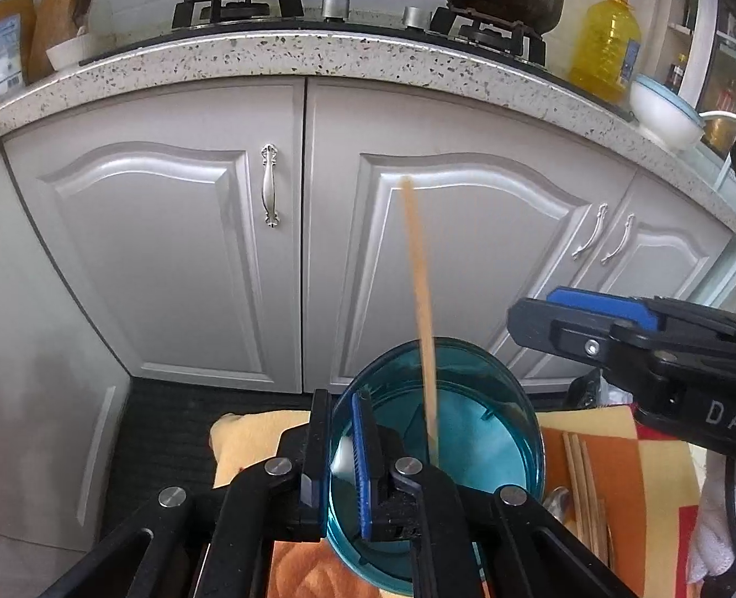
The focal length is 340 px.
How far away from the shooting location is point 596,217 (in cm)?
40.4

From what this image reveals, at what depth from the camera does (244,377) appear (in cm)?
69.7

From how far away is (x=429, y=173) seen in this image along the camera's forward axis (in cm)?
36.5

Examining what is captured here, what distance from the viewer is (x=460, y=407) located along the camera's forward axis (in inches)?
7.06

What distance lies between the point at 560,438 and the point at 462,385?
8.18 inches

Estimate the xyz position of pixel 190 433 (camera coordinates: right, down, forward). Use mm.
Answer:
(-411, 311, 673)

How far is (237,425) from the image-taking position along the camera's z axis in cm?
26.2

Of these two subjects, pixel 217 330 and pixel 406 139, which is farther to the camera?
pixel 217 330

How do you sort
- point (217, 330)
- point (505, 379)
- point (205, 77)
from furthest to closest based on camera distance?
point (217, 330), point (205, 77), point (505, 379)

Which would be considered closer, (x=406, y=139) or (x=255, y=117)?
(x=255, y=117)

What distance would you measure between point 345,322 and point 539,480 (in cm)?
44.4

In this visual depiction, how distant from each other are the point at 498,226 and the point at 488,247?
36 mm

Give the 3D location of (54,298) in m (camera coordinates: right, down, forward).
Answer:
(-0.545, -0.013, 0.408)

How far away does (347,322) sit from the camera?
56.5 cm

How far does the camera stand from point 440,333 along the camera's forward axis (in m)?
0.60

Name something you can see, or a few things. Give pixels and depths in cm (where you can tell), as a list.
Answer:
- metal spoon (559,503): 22.5 cm
- patterned orange cloth (640,456)
- blue glass jar (485,445)
- single wooden chopstick (420,301)

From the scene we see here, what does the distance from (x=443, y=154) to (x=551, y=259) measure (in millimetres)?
254

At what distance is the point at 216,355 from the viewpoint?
62.8 cm
